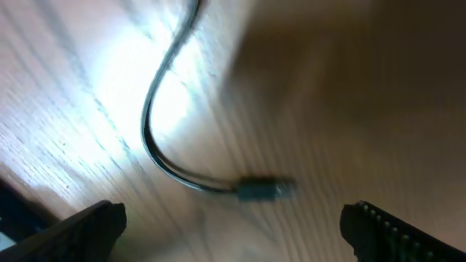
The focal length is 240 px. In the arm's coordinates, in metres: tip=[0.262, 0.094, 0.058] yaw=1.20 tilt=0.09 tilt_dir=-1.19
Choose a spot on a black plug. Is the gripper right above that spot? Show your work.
Black plug: at (258, 188)
Going straight down, the gripper lands at: (240, 129)
Error right in the image ≈ 0.014 m
Error up in the image ≈ -0.047 m
Image right, in the arm's axes = (cos(yaw), sin(yaw)) = (cos(1.20), sin(1.20)) = (0.362, 0.932)
Image up, in the arm's axes = (-sin(yaw), cos(yaw)) = (-0.932, 0.362)
Move = error right * image right + error up * image up = 0.014 * (0.362, 0.932) + (-0.047) * (-0.932, 0.362) = (0.049, -0.004) m
Goal = tip + move = (0.262, 0.094) + (0.049, -0.004) = (0.311, 0.090) m
Distance to move = sqrt(0.049^2 + (-0.004)^2) = 0.049 m
Lined up (within 0.02 m)? 0.049 >= 0.02, so no
